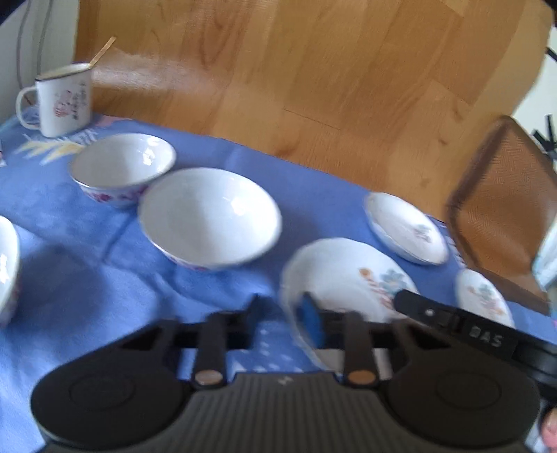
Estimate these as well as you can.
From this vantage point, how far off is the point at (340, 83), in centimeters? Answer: 30.2 centimeters
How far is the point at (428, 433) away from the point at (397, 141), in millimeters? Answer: 395 millimeters
